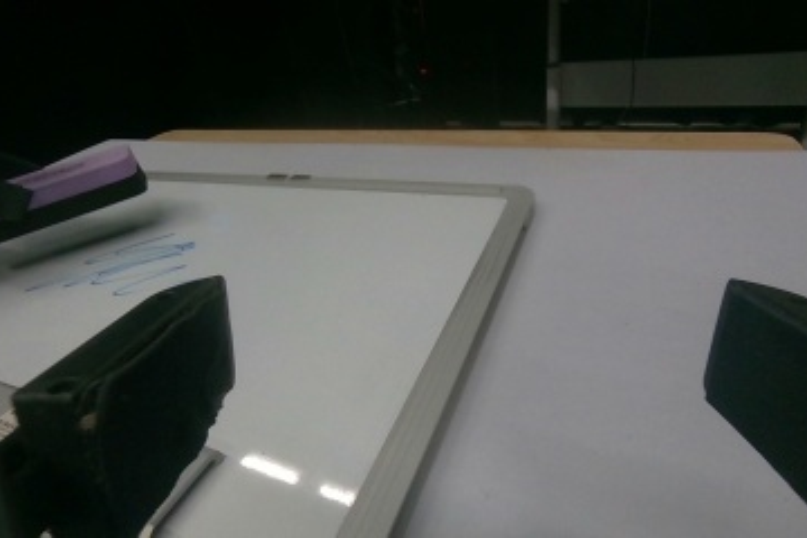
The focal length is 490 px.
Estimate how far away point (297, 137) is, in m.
0.60
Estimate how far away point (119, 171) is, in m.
0.34
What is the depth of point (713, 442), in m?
0.17
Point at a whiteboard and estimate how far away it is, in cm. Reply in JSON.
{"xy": [362, 263], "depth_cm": 29.9}
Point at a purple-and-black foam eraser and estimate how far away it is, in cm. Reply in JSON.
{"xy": [77, 184], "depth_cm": 33.6}
